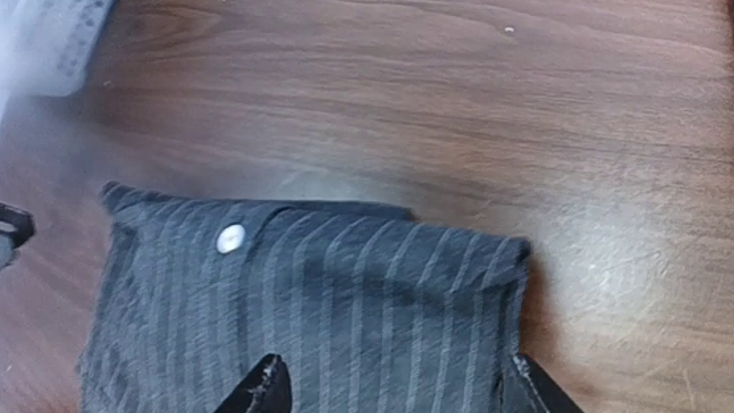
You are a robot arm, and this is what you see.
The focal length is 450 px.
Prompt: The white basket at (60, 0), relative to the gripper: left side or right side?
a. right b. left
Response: b

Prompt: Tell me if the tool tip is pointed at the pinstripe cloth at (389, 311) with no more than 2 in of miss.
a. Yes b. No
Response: a

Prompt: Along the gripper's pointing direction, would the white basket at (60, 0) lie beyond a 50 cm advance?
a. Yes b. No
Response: b

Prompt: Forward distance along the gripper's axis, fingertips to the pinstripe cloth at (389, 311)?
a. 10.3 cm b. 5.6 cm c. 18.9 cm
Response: b

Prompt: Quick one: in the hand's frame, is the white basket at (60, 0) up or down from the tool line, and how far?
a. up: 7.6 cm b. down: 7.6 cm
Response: a

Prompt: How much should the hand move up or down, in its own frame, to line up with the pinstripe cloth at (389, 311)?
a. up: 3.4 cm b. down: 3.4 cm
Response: b

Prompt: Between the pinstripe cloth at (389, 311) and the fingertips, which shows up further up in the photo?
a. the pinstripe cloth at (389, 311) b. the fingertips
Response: a

